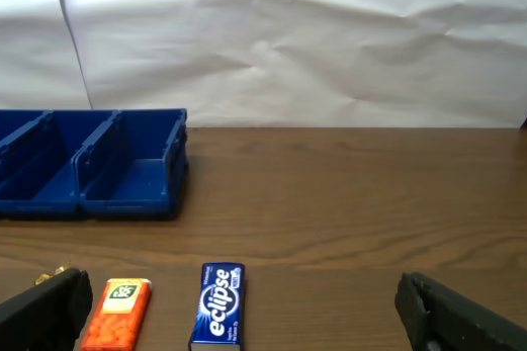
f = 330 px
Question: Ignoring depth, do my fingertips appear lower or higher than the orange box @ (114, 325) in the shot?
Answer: Higher

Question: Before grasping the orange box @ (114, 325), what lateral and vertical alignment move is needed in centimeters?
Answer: Left 10.4cm and down 15.1cm

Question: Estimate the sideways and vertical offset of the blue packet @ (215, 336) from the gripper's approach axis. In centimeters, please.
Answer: Left 2.4cm and down 14.4cm

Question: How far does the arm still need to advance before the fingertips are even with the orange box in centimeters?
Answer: 9.3cm

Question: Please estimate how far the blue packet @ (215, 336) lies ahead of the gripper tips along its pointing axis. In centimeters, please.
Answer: 8.0cm

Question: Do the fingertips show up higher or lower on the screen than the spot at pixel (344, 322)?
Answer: Higher

